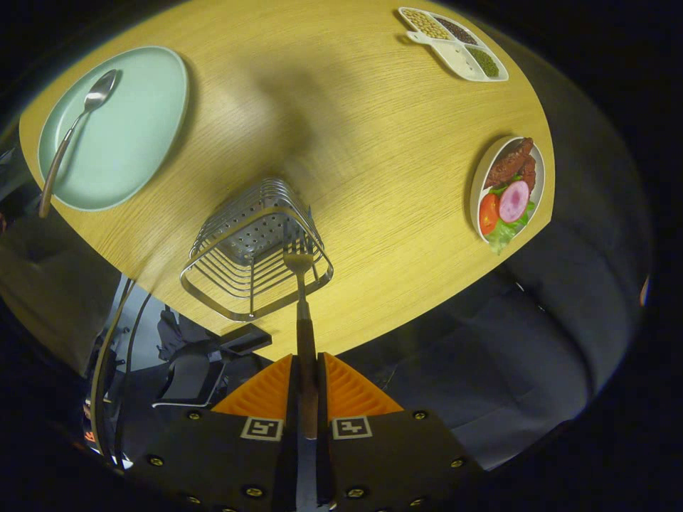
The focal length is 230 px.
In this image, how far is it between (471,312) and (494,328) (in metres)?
0.095

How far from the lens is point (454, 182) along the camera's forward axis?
25.6 centimetres

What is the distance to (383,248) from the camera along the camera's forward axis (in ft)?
0.971

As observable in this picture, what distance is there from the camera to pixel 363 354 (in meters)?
0.676

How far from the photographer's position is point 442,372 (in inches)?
20.60

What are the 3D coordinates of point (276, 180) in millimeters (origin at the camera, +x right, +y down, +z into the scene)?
(-57, -78, 194)

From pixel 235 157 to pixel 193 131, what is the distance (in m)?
0.052

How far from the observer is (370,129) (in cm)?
19.3

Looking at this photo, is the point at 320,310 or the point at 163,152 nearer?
the point at 163,152

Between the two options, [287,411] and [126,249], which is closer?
[287,411]

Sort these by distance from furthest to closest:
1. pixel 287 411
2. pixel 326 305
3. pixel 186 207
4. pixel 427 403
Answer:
1. pixel 427 403
2. pixel 326 305
3. pixel 186 207
4. pixel 287 411

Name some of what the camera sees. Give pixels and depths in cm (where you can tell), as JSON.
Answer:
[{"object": "wire cutlery holder", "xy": [250, 246]}, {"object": "spoon", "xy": [100, 92]}, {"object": "fork", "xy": [300, 299]}, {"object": "plate", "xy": [136, 135]}, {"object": "tabletop", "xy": [363, 156], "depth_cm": 21.1}]

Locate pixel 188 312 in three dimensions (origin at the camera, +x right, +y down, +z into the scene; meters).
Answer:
(-0.229, 0.097, 0.288)

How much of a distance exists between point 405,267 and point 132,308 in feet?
5.454

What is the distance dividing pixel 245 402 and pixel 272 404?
1.2cm

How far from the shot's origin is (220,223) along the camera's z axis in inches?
6.77

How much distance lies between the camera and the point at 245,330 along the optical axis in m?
0.332

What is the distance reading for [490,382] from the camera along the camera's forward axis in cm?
42.8
